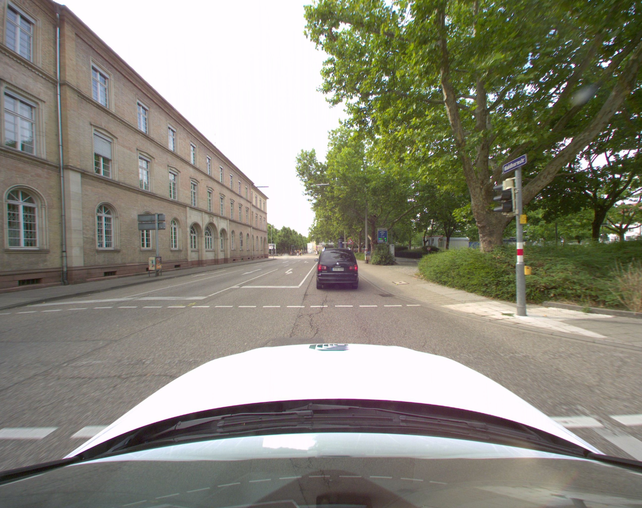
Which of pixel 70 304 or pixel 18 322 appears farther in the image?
pixel 70 304

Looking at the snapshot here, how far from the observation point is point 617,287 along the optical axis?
17.5 feet

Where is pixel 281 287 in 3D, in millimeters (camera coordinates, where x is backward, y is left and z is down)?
(-10654, 1942, 1538)

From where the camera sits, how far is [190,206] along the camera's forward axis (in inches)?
916

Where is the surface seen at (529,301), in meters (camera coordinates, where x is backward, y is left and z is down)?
(-6.49, -5.51, 1.29)

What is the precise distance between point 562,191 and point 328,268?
53.3 ft

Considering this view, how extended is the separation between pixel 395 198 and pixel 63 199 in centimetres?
2064

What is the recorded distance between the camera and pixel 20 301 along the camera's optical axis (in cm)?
848

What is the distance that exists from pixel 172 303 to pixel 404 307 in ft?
23.6

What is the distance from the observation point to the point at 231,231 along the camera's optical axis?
33213 millimetres

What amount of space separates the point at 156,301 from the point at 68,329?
2.78 metres

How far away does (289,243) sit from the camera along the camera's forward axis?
7822cm

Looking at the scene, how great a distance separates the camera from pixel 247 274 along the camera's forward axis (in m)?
16.3

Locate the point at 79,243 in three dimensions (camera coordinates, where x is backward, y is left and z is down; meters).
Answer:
(-12.60, 12.92, -0.44)

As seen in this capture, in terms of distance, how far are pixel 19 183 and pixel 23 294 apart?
4.80 m

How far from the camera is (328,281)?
917 centimetres

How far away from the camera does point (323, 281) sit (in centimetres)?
918

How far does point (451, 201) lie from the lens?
19181 millimetres

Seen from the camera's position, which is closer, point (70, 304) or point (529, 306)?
point (529, 306)

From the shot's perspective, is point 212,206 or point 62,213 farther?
point 212,206

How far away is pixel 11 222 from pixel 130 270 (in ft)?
20.0

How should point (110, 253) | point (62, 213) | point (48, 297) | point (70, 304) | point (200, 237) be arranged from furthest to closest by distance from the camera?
point (200, 237) > point (110, 253) > point (62, 213) > point (48, 297) > point (70, 304)

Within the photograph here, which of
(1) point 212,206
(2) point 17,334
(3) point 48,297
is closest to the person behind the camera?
(2) point 17,334
